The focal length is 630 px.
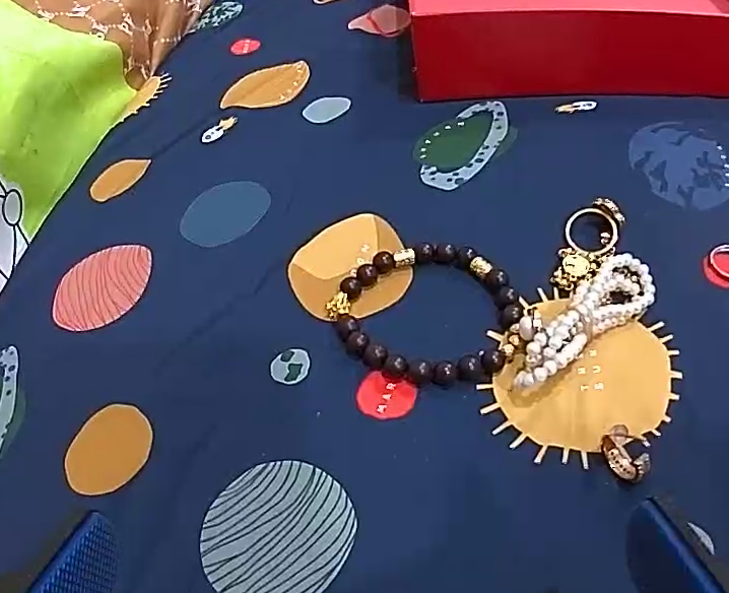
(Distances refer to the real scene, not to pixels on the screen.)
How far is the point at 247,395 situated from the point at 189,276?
0.214ft

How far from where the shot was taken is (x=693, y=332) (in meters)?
0.196

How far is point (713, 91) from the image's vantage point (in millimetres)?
278

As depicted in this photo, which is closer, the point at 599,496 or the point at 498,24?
the point at 599,496

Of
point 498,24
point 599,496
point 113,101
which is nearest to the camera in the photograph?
point 599,496

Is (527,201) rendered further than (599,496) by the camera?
Yes

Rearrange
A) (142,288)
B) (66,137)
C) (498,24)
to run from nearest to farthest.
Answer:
(142,288) < (498,24) < (66,137)

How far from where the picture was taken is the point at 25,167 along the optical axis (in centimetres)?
28.4

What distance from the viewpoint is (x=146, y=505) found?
18.1 centimetres

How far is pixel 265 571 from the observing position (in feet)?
0.537

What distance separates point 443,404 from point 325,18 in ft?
0.989

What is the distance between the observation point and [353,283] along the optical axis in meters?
0.225

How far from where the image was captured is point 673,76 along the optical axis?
0.276 m

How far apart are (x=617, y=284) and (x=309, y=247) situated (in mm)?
117

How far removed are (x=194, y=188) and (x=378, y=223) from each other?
3.77 inches

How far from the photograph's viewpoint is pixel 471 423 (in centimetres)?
18.8

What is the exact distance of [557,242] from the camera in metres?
0.230

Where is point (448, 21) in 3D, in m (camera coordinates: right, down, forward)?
(0.039, -0.128, 0.271)

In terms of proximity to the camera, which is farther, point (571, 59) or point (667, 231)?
point (571, 59)

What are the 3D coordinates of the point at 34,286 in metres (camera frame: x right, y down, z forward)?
(-0.152, -0.006, 0.259)

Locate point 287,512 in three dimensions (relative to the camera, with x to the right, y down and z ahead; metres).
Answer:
(-0.023, 0.063, 0.175)

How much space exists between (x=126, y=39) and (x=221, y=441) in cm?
30.1

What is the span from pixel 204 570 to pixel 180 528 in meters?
0.016
